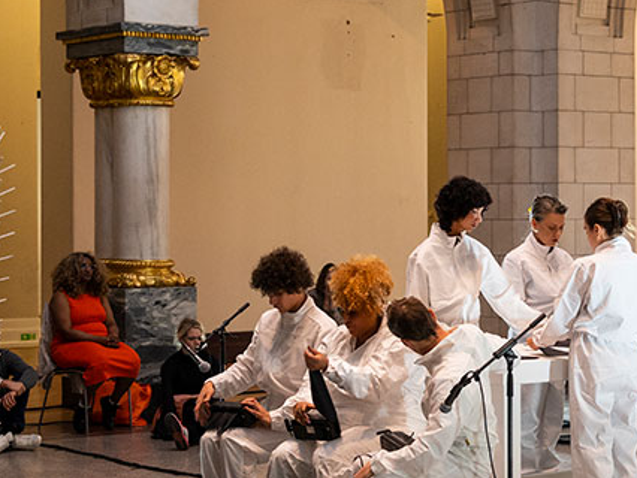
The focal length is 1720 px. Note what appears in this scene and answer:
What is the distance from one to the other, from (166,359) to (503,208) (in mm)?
2639

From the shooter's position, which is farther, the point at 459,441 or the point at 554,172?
the point at 554,172

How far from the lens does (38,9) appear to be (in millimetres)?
16172

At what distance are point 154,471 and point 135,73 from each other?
8.80 feet

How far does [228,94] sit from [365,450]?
7468mm

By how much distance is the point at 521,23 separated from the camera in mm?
11480

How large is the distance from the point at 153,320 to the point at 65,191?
2.47 meters

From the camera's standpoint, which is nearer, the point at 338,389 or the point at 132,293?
the point at 338,389

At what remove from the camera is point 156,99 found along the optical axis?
1040 centimetres

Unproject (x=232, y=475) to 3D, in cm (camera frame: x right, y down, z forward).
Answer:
(-33, 90, 657)

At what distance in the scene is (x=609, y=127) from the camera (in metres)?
11.7

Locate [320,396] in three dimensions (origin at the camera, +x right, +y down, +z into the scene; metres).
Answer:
(0.01, 0.56, 6.09)

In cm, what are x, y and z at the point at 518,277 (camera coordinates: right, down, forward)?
(100, 19, 853)

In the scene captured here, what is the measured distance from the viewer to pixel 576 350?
256 inches

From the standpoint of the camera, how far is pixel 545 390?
321 inches

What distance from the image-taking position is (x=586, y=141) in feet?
37.9

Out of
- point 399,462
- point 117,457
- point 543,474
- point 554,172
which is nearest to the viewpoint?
point 399,462

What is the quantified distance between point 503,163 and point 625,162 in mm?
870

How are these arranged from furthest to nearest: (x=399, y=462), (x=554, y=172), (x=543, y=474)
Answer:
(x=554, y=172), (x=543, y=474), (x=399, y=462)

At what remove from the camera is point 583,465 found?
641cm

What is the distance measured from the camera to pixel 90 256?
9969 millimetres

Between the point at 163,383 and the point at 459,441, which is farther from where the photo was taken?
the point at 163,383

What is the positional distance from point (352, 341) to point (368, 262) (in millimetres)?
303
